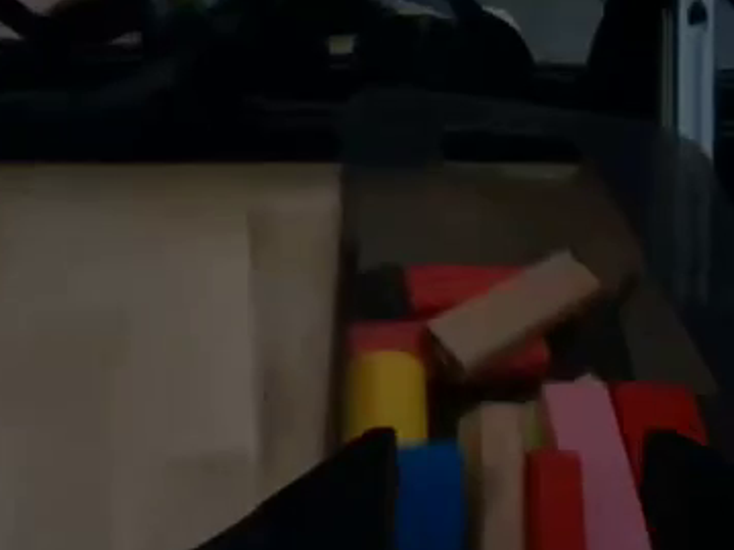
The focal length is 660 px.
Q1. If the pink bar at (579,414) were pushed sideways toward the image's middle, would it go right or left?
A1. left

Q2. Pulling the pink bar at (579,414) to centre it in the picture: is the trailing edge its right or left side?
A2. right

